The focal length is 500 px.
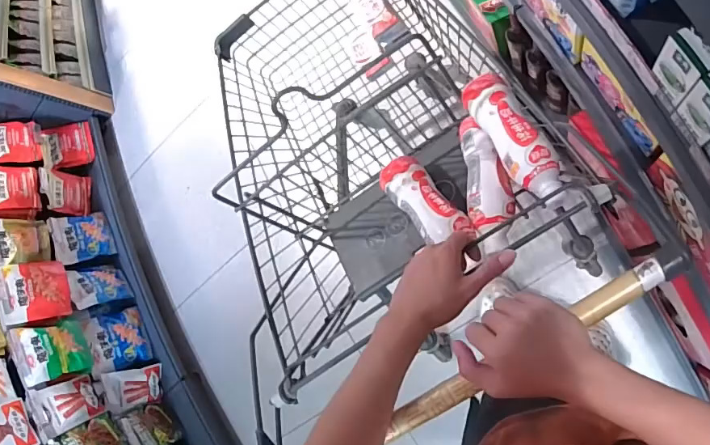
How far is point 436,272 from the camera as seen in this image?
1.684ft

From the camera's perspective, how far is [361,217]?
2.578 ft

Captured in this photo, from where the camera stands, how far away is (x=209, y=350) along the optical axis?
1767 millimetres

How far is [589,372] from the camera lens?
0.363 m

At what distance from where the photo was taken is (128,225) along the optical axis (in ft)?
6.102

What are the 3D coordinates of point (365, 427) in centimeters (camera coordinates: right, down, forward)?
(0.4, 18.1, 42.4)

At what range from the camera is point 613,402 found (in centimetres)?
35.3

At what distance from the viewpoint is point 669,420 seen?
1.071 ft

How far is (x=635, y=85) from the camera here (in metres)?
0.552

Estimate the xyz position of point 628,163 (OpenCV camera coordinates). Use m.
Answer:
(0.477, -0.121, 0.793)

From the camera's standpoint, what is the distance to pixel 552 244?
1.295 meters
